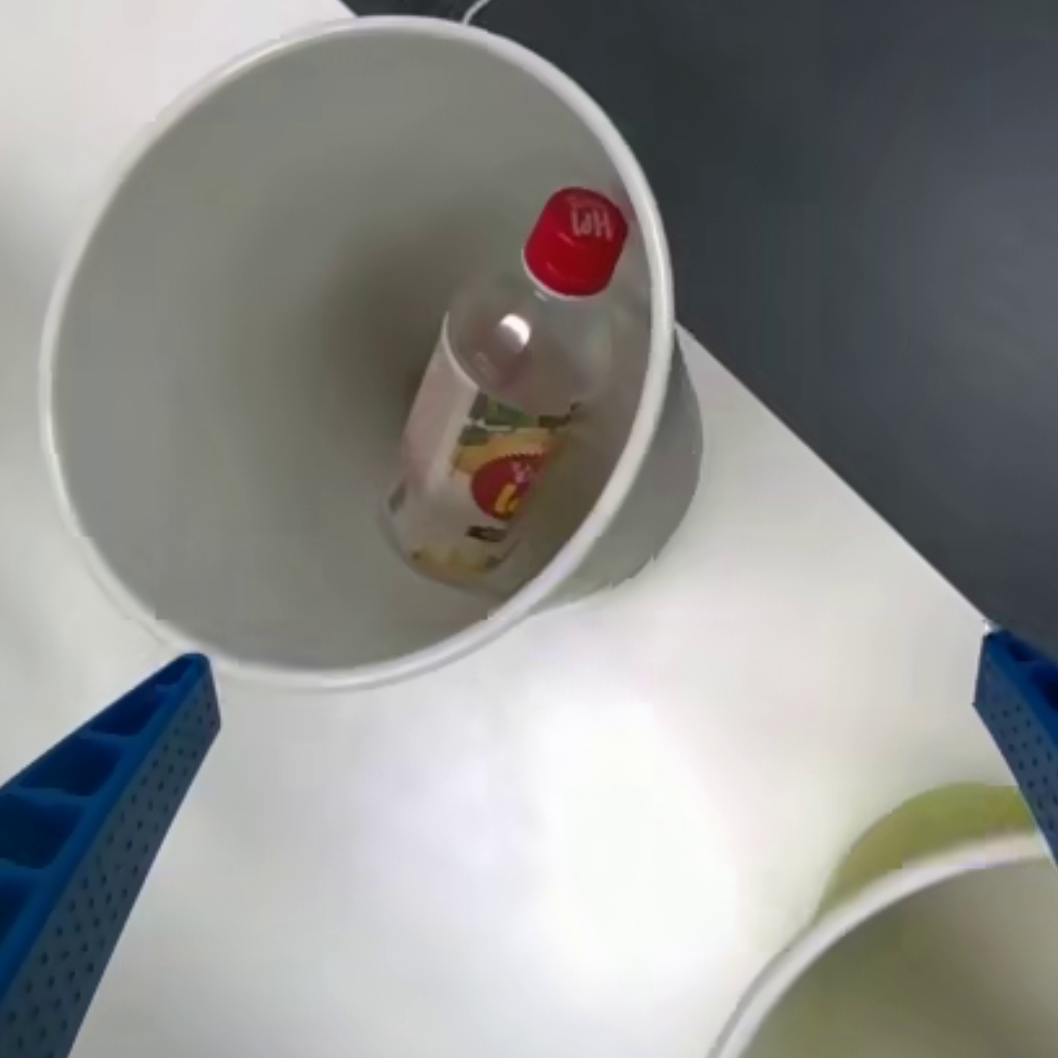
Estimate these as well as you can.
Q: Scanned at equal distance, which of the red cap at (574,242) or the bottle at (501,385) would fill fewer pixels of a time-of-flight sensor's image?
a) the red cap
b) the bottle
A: a
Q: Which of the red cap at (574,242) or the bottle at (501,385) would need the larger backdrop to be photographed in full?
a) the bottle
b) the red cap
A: a
